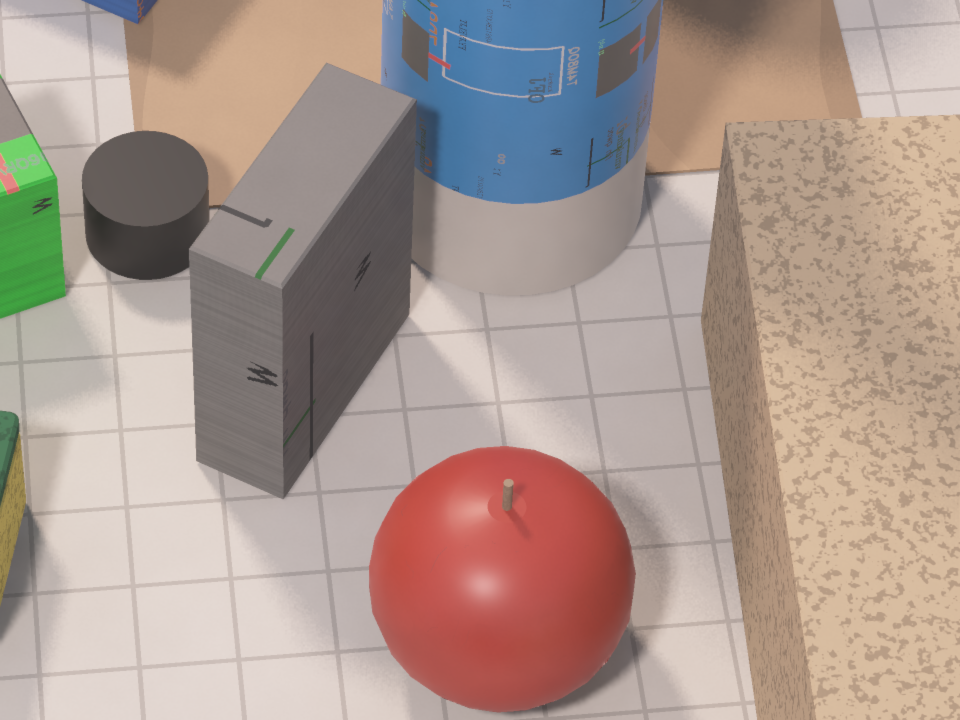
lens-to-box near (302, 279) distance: 102 centimeters
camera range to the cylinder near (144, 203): 111 centimeters
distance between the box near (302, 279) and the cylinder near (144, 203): 11 centimeters
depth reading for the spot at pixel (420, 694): 105 centimeters
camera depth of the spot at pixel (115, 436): 109 centimeters
